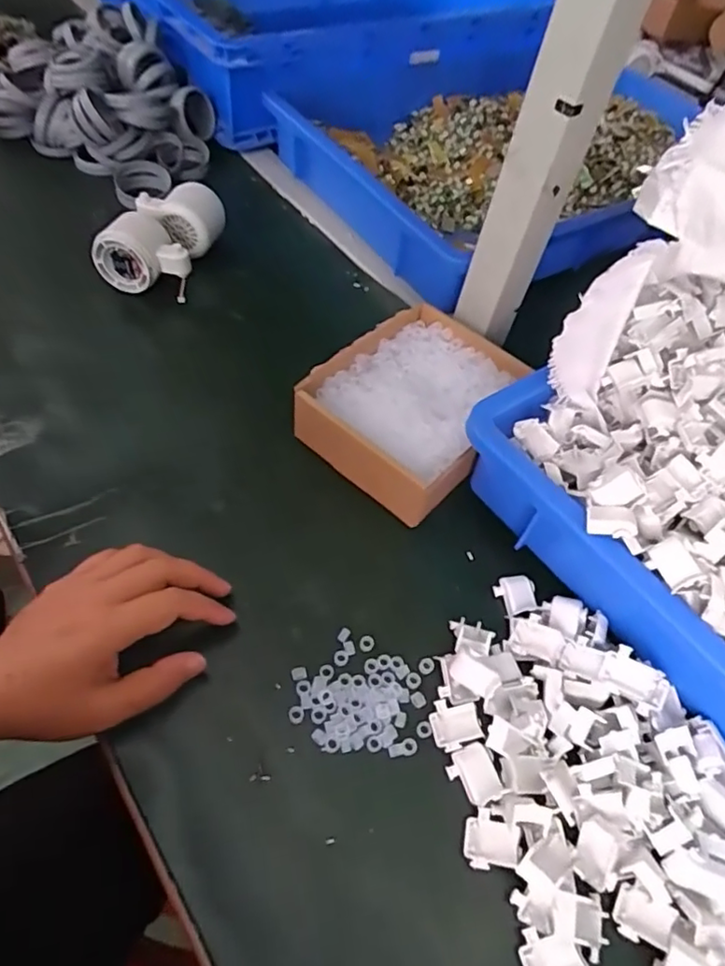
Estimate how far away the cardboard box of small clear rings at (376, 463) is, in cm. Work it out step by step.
Opposite edges: (464, 323), (344, 477)
True size: about 16.3 cm
Size in pixels = sqrt((464 - 344)^2 + (477 - 323)^2) = 195 px
Focal length: about 600 px
Distance = focal length * true size / size in pixels = 600 * 16.3 / 195 = 50.2 cm
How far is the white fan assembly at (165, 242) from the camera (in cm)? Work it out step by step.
Opposite edges: (188, 182), (128, 294)
True size: about 12.3 cm
Size in pixels = sqrt((188 - 128)^2 + (294 - 182)^2) = 127 px
Distance = focal length * true size / size in pixels = 600 * 12.3 / 127 = 58.1 cm
